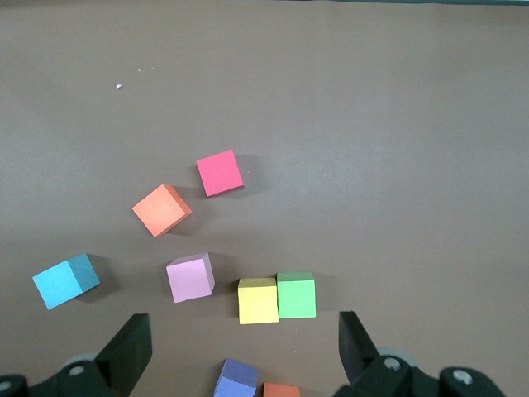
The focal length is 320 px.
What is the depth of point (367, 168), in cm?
56.5
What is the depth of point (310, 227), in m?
0.564
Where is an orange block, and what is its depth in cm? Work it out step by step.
Location: (162, 210)
Endpoints: (150, 194), (174, 225)
Size in the image = √((174 − 150)² + (225 − 194)²) = 39 px
True size ≈ 6.2 cm
Distance from the camera = focal length × true size ÷ size in the image = 320 × 6.2 ÷ 39 = 50.9 cm
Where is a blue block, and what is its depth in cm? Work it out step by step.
Location: (61, 283)
Endpoints: (58, 264), (75, 297)
Size in the image = √((75 − 58)² + (297 − 264)²) = 37 px
True size ≈ 5.9 cm
Distance from the camera = focal length × true size ÷ size in the image = 320 × 5.9 ÷ 37 = 51.0 cm
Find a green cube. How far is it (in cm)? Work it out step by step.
Location: (296, 285)
Endpoints: (296, 272), (296, 317)
Size in the image = 317 − 272 = 45 px
True size ≈ 7.1 cm
Distance from the camera = focal length × true size ÷ size in the image = 320 × 7.1 ÷ 45 = 50.5 cm
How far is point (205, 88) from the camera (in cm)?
56.0
